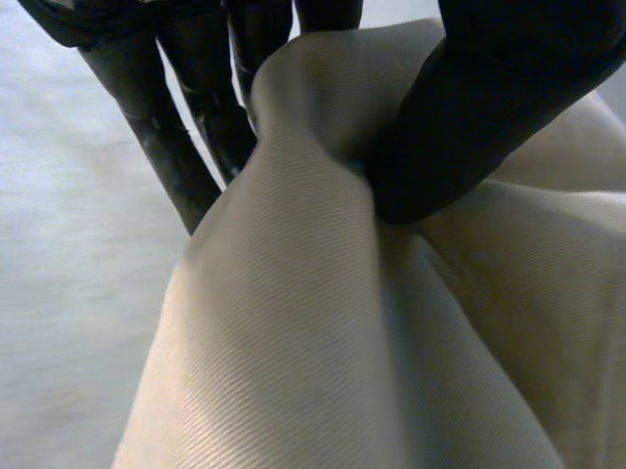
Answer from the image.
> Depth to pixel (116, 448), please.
Depth: 19 in.
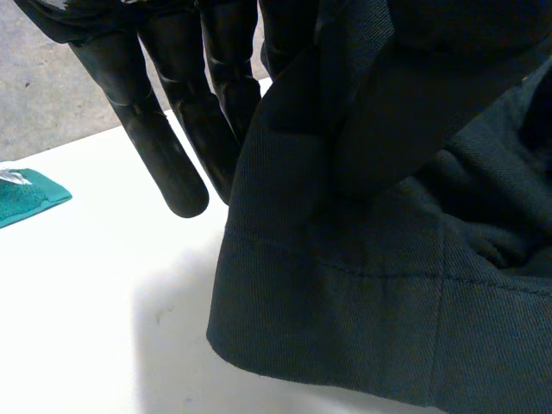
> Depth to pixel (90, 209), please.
Depth: 11 in.
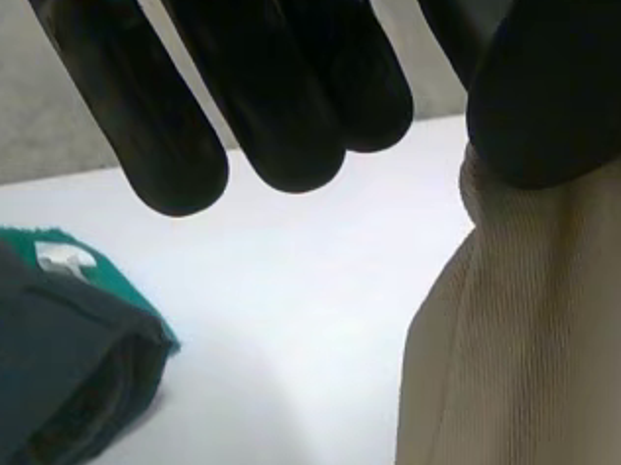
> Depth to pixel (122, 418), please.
Depth: 12 in.
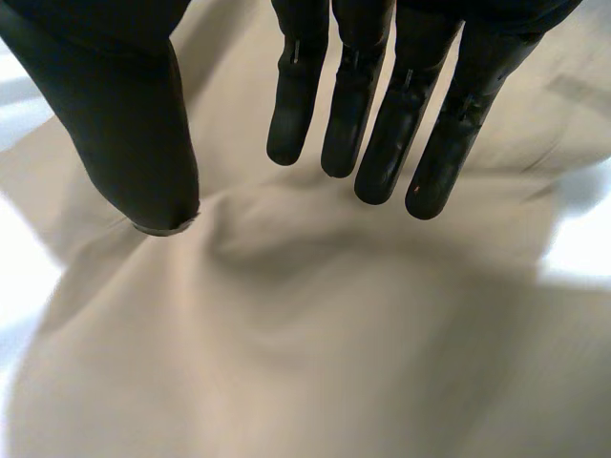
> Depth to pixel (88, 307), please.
Depth: 11 in.
